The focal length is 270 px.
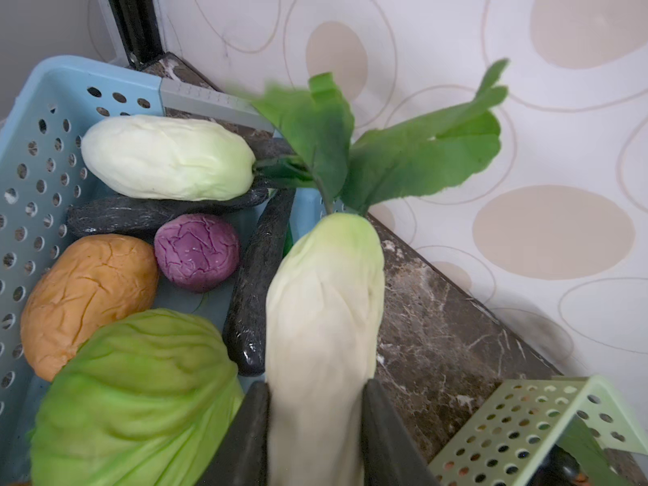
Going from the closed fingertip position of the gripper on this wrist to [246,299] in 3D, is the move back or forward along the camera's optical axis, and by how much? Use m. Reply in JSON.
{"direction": "forward", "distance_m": 0.098}

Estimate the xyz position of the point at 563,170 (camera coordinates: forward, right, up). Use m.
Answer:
(0.200, 0.170, 0.048)

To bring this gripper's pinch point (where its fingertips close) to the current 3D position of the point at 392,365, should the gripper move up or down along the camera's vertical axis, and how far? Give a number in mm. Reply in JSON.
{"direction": "down", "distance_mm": 57}

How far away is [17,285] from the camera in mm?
150

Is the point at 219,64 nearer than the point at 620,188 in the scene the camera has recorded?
No

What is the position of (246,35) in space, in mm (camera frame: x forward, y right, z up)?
(250, -73, 181)

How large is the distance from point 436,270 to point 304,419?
292mm

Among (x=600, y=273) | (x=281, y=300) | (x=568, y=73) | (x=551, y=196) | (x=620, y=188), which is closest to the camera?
(x=281, y=300)

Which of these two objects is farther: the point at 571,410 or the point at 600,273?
the point at 600,273

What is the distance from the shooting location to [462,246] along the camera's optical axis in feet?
0.96

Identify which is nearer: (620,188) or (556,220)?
(620,188)

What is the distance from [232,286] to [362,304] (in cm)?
15.9

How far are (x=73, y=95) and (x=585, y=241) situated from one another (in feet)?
1.27

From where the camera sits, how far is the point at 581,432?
0.746 feet

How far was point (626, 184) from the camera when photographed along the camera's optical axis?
0.615ft

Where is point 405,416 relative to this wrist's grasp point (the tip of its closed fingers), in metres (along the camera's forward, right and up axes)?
(0.152, 0.077, -0.095)

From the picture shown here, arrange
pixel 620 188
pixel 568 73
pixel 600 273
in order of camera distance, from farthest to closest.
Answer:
1. pixel 600 273
2. pixel 620 188
3. pixel 568 73

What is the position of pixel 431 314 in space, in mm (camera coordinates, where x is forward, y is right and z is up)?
(290, 112, -70)

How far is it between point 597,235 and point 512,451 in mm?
164

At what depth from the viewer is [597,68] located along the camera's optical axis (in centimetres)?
15.6

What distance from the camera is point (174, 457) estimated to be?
117mm

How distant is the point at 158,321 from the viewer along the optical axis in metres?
0.14

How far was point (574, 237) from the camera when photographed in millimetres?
229

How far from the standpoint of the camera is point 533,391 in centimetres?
24.8

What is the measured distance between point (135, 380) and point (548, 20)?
26.8cm

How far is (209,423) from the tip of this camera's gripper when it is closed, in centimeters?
7.1

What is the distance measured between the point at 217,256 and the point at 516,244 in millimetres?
263
